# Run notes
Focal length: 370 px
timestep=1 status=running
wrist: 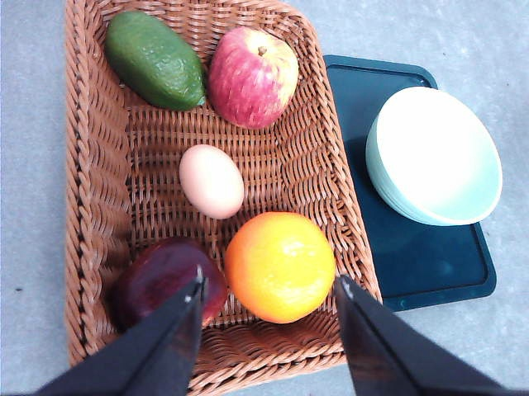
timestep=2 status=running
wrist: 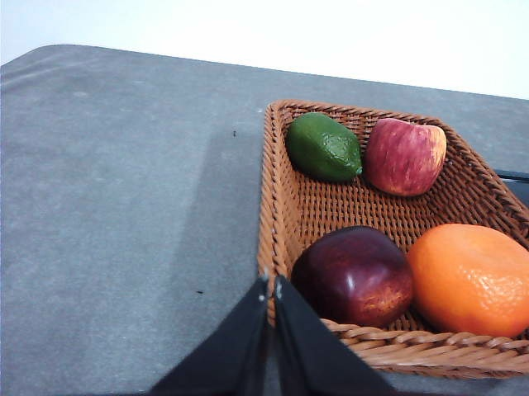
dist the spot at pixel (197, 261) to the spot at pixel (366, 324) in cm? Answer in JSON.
{"value_cm": 13.8}
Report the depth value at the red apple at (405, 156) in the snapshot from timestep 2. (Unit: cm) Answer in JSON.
{"value_cm": 32.8}
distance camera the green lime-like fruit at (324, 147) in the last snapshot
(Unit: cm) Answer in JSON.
{"value_cm": 34.5}
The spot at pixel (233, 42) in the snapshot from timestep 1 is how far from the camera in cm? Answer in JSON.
{"value_cm": 28.2}
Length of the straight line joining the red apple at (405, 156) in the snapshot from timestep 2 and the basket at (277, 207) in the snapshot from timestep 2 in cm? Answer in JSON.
{"value_cm": 14.9}
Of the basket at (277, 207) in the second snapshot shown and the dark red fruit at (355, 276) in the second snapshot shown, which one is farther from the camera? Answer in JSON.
{"value": "basket"}
